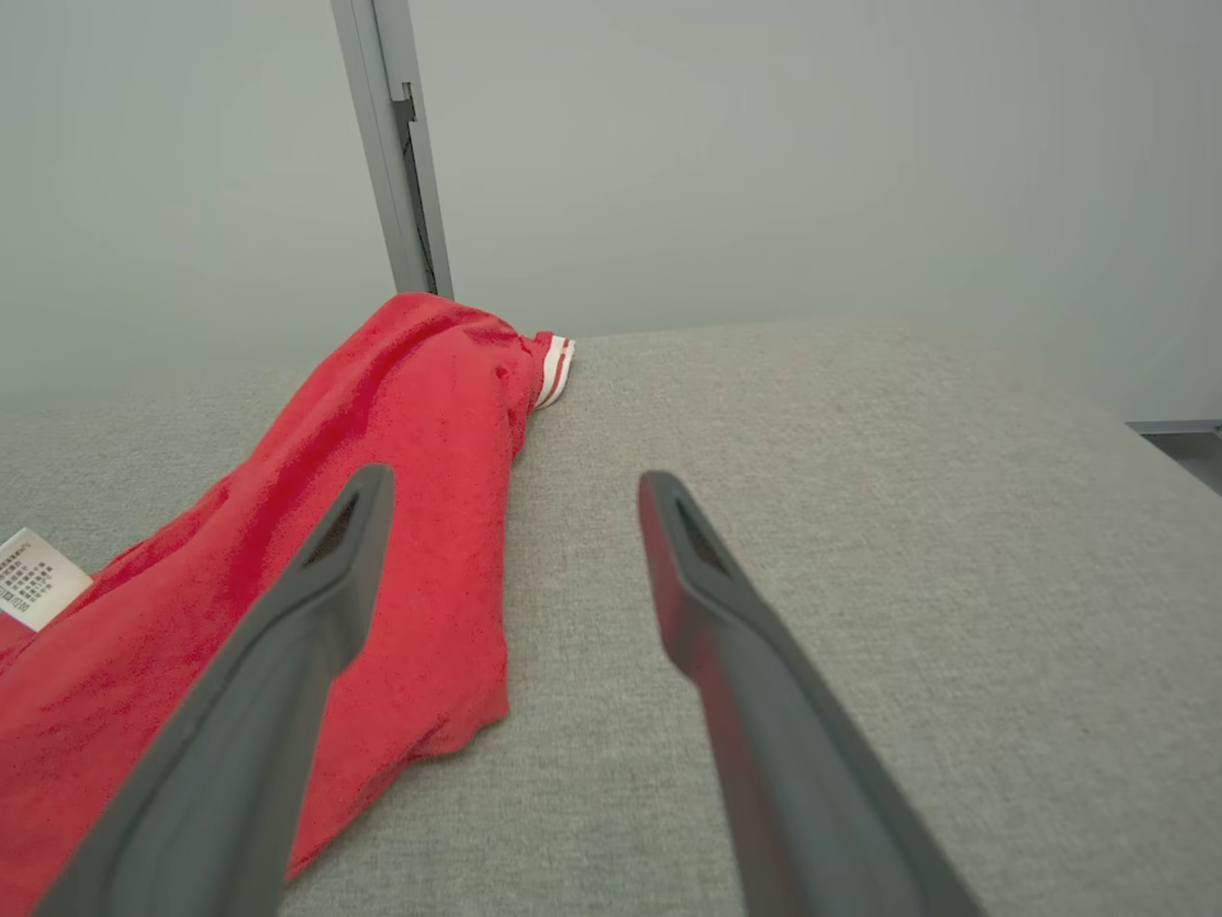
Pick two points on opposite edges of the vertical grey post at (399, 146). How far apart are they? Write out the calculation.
True size ≈ 6.5 cm
Opposite edges: (364, 154), (428, 140)
Size in pixels = √((428 - 364)² + (154 - 140)²) = 66 px
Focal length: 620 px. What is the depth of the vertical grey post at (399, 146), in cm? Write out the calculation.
Distance = focal length · true size / size in pixels = 620 · 6.5 / 66 = 61.1 cm
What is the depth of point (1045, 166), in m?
0.586
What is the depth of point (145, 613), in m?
0.192
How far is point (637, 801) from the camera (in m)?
0.181
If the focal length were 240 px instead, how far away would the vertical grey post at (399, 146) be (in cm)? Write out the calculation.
Distance = focal length · true size / size in pixels = 240 · 6.5 / 66 = 23.6 cm
